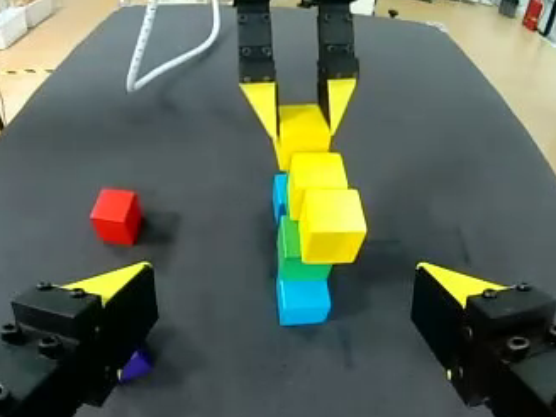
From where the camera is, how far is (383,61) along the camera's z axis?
0.49 meters

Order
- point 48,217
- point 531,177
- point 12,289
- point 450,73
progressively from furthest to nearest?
point 450,73 > point 531,177 > point 48,217 > point 12,289

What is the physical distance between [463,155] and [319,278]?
24.8cm

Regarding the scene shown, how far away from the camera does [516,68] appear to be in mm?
2303

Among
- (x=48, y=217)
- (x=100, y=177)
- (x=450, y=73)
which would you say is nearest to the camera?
(x=48, y=217)

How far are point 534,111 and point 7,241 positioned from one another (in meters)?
2.64

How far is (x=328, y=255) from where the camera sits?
0.19m

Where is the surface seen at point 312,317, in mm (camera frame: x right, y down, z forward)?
(22, 73, 228)

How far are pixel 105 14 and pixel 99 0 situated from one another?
453 mm

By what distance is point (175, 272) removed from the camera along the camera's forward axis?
254mm

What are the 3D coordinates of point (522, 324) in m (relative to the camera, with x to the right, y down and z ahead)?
(0.052, 0.028, 0.062)

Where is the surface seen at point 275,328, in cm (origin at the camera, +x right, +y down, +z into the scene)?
(-0.2, 8.1, 23.3)

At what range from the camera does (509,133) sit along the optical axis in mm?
393

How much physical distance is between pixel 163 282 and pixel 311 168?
0.14 meters

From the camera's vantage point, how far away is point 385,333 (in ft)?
0.76

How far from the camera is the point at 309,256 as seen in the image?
0.19m

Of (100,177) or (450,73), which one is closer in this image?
(100,177)

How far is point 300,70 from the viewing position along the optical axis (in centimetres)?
45.1

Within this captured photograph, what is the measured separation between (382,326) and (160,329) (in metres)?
0.15

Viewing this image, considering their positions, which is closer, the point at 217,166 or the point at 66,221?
the point at 66,221

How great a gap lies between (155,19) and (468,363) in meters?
0.65

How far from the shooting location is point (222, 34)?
1.676 ft

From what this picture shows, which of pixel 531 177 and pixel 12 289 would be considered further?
pixel 531 177
